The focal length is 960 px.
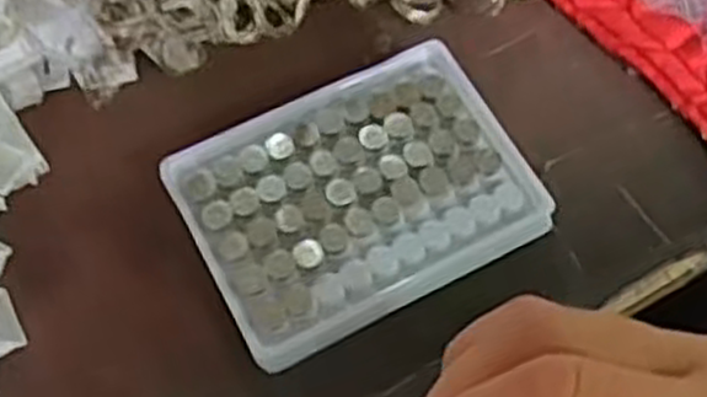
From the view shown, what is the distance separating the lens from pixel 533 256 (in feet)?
1.282

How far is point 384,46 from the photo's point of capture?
0.437m

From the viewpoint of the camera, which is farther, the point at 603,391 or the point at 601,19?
the point at 601,19

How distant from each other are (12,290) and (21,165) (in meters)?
0.051

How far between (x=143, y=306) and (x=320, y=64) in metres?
0.133

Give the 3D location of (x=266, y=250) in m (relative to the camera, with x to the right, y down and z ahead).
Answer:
(-0.033, 0.020, 0.369)

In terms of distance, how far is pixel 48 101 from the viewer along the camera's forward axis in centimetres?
42.6

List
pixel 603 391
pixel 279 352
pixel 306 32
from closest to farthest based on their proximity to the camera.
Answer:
pixel 603 391
pixel 279 352
pixel 306 32

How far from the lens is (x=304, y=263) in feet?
1.203

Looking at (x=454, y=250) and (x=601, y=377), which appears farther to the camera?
(x=454, y=250)

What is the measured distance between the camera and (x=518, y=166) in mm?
386

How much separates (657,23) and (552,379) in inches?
11.54

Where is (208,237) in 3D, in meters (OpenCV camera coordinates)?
(-0.056, 0.015, 0.372)

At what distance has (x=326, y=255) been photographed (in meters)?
0.368

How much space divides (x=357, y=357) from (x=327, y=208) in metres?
0.059

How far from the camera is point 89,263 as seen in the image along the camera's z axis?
0.392m

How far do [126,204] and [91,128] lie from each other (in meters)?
0.041

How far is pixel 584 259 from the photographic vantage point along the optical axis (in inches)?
15.37

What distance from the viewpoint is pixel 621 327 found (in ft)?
0.672

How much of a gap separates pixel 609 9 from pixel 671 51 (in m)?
0.035

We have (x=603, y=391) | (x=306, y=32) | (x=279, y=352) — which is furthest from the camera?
(x=306, y=32)

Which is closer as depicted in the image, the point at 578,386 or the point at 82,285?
the point at 578,386

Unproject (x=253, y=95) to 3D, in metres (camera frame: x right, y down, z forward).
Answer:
(-0.044, -0.046, 0.432)
